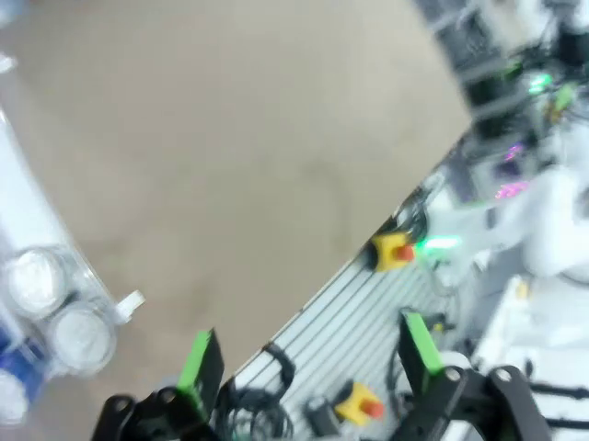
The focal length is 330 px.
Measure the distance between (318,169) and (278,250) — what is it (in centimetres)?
14.8

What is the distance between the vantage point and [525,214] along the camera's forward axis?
2.112ft

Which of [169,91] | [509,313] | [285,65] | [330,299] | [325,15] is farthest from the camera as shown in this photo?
[509,313]

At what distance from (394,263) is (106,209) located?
0.579 meters

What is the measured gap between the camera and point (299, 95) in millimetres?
506

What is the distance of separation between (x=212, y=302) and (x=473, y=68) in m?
2.510

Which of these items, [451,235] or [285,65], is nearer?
[285,65]

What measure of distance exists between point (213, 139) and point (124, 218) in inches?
6.23

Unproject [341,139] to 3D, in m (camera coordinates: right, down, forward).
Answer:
(0.069, -0.168, 0.549)

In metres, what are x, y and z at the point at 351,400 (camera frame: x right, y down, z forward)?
(0.105, 0.347, 0.644)

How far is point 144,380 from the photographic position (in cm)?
35.7

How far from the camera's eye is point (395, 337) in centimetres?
79.6

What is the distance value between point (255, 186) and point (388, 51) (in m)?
0.464

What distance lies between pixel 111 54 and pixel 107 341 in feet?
1.193

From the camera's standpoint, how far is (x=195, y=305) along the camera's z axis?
0.403m

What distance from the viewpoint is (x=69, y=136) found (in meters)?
0.322

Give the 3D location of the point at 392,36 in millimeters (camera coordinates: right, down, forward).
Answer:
(211, -467, 655)

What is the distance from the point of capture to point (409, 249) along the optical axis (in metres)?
0.685

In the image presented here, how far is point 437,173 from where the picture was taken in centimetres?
89.5

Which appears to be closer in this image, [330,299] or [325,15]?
[325,15]

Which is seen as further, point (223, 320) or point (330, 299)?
point (330, 299)

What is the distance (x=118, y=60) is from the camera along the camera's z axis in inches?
13.86

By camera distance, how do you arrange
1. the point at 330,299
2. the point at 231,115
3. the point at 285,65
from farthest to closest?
the point at 330,299, the point at 285,65, the point at 231,115
